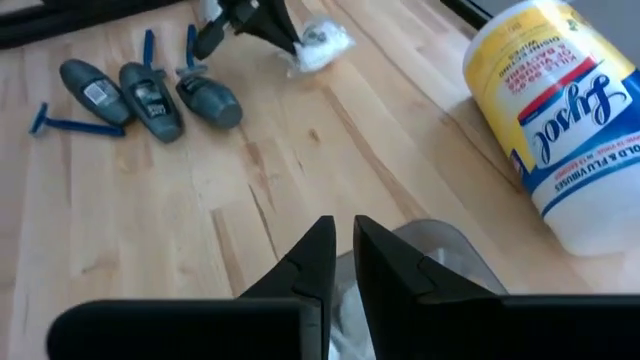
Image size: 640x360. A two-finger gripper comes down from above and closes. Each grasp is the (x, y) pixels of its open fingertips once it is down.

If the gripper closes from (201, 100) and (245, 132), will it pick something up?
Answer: No

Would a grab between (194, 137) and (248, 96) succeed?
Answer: Yes

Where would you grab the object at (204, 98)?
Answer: [[180, 130], [234, 87]]

